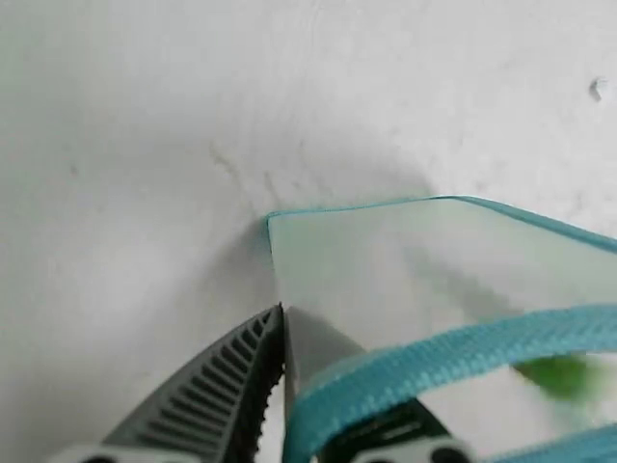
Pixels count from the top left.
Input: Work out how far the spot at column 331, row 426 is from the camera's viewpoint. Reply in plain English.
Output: The camera's distance to the spot at column 331, row 426 comes out to 81 millimeters.
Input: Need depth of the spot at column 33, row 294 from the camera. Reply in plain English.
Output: The spot at column 33, row 294 is at a depth of 272 millimeters.
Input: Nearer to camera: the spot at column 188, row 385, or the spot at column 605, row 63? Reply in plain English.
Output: Looking at the spot at column 188, row 385 and the spot at column 605, row 63, what sits nearer the lens is the spot at column 188, row 385.
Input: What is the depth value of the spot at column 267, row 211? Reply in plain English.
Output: The scene depth at the spot at column 267, row 211 is 276 millimeters.
